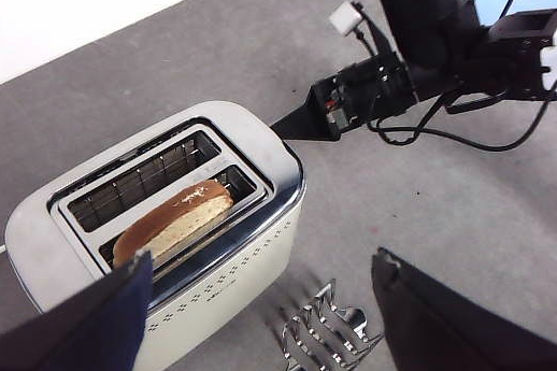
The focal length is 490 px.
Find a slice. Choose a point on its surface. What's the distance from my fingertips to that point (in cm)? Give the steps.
Where the fingertips would meet: pixel (263, 265), depth ≈ 13.3 cm
Slice: pixel (175, 220), depth ≈ 36.6 cm
Ahead = object depth - fingertip depth = 36.6 - 13.3 = 23.3 cm
Right of the fingertips ≈ -6.6 cm
Down from the fingertips ≈ 1.3 cm
Distance = sqrt(ahead^2 + right^2 + down^2) = sqrt(23.3^2 + (-6.6)^2 + 1.3^2) = 24.3 cm
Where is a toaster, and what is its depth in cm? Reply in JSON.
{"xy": [225, 275], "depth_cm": 42.0}
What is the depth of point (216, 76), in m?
0.770
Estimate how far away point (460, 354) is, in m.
0.086
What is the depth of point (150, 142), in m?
0.466
